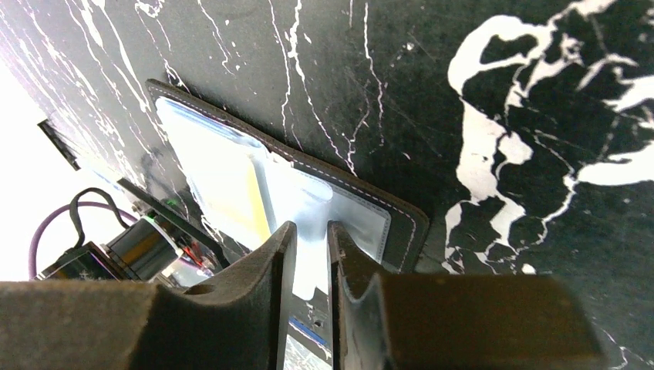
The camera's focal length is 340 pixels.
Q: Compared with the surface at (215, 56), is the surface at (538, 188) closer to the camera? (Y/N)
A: Y
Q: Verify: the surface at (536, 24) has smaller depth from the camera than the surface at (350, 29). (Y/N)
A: Y
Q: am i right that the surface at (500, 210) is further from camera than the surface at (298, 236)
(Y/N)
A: N
